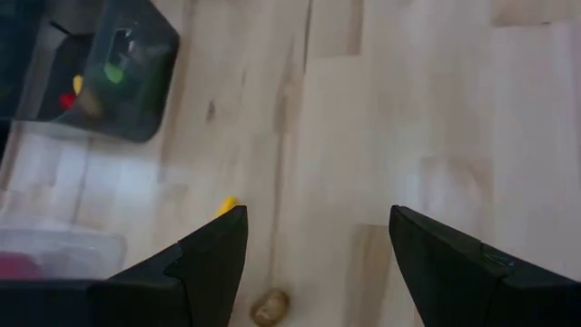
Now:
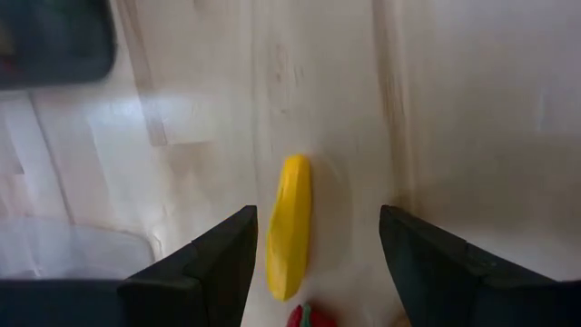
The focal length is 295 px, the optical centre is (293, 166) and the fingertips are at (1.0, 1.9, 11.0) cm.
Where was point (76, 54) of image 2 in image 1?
[134, 124]
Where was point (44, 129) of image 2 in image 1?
[87, 163]
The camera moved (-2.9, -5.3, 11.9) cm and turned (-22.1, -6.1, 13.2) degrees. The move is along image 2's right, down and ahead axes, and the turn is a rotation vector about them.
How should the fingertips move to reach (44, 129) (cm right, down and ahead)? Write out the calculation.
In image 1: (87, 163)
Lens distortion: small
With the camera's turn undone = (87, 163) rotated by (22.1, 6.1, -13.2) degrees = (114, 93)
Disparity in x = 114 - 44 = 70 px
Pixels from centre = 114 - 293 = -179 px
Depth = (focal length × move right - pixels from centre × move ahead) / disparity = (295 × (-2.9) - (-179) × 11.9) / 70 = (-855.5 - (-2130.1)) / 70 = 1274.6 / 70 = 18.2 cm
Right of the camera ≈ -15.6 cm
Down from the camera ≈ -2.3 cm
Offset = (right, down, depth) - fingertips = (-15.6, -2.3, 18.2) - (1.0, 1.9, 11.0) = (-16.6, -4.2, 7.2) cm
Would closing now pinch that exact spot? no
